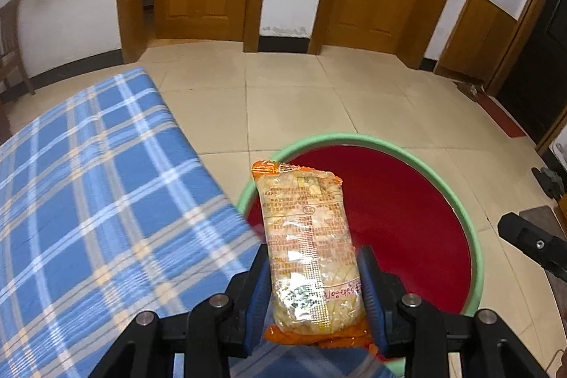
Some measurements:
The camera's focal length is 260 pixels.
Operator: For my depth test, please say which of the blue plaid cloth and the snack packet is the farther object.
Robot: the blue plaid cloth
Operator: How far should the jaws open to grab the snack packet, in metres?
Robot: 0.037m
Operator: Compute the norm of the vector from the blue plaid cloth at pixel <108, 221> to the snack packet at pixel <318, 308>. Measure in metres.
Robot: 0.172m
